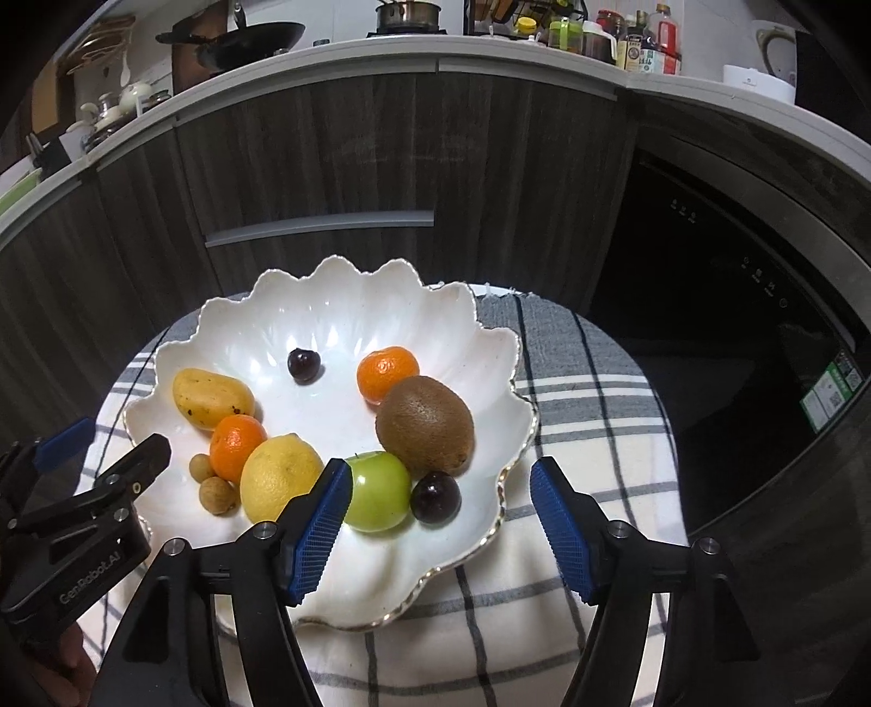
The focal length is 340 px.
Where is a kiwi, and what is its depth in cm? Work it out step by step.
Pixel: (424, 423)
Edges: (388, 393), (465, 461)
Span in pixels = sqrt((465 - 388)**2 + (461 - 393)**2) = 103 px
Actual span ~ 6.0 cm
Depth = focal length * actual span / span in pixels = 340 * 6.0 / 103 = 19.8 cm
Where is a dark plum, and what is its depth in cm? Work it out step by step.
Pixel: (436, 492)
Edges: (410, 498), (460, 498)
Span in pixels = 460 - 410 = 50 px
Actual span ~ 2.7 cm
Depth = focal length * actual span / span in pixels = 340 * 2.7 / 50 = 18.4 cm
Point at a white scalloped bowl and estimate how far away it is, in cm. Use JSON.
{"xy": [343, 312], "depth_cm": 28.3}
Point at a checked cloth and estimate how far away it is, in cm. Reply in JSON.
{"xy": [494, 632], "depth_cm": 15.1}
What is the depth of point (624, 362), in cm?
29.7
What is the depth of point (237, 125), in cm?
45.2
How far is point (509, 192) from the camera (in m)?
0.61
